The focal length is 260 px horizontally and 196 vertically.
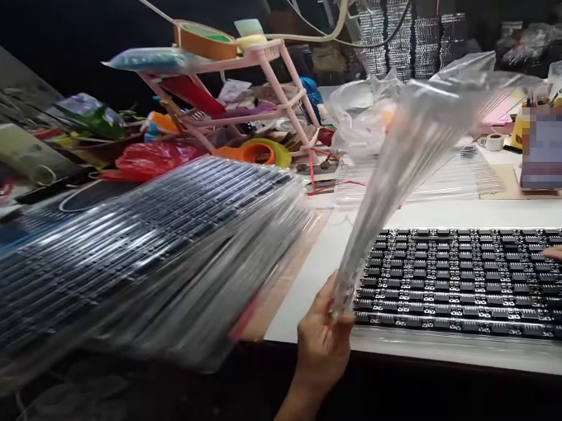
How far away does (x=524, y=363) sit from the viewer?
7.54 inches

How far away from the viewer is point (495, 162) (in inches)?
17.49

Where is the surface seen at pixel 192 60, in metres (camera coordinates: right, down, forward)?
(-0.149, -0.374, 0.584)

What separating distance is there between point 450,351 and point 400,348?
56 millimetres

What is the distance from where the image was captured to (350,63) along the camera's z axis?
3.093 m

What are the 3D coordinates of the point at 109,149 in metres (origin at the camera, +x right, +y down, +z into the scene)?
(-0.418, -0.219, 0.925)

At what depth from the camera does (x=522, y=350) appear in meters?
0.197

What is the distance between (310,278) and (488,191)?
38.3 cm

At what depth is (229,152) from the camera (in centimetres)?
75.4

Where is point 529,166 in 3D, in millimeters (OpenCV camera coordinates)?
(404, -103, 321)

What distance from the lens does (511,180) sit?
38.2cm

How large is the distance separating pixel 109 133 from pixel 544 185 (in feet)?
3.676

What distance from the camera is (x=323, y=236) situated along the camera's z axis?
453mm

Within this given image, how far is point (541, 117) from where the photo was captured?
12.15 inches

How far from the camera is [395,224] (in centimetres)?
40.8
